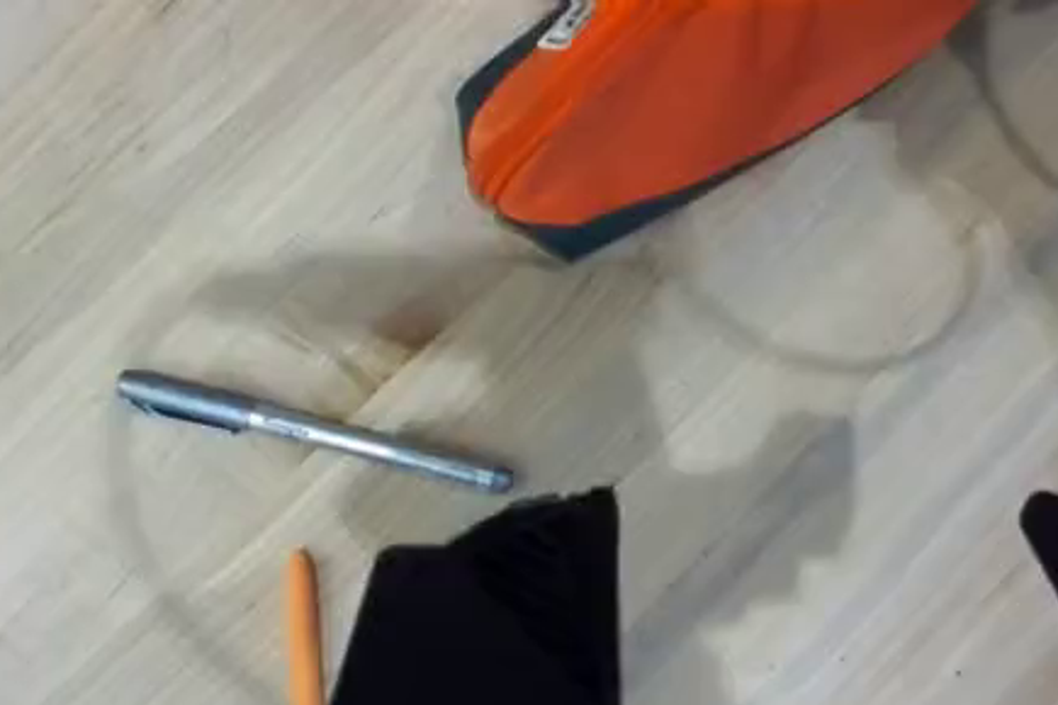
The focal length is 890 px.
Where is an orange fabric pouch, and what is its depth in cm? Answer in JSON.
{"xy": [643, 96], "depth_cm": 26.6}
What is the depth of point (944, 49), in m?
0.37
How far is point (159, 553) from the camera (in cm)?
32.5
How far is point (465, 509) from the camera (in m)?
0.35
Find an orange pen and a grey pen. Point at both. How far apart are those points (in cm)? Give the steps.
Orange pen: pixel (302, 623), depth ≈ 32.9 cm
Grey pen: pixel (169, 397), depth ≈ 31.2 cm
Difference in the image plane ≈ 9.3 cm
Depth difference = 32.9 - 31.2 = 1.7 cm
Distance = sqrt(difference in the image plane^2 + depth difference^2) = sqrt(9.3^2 + 1.7^2) = 9.5 cm
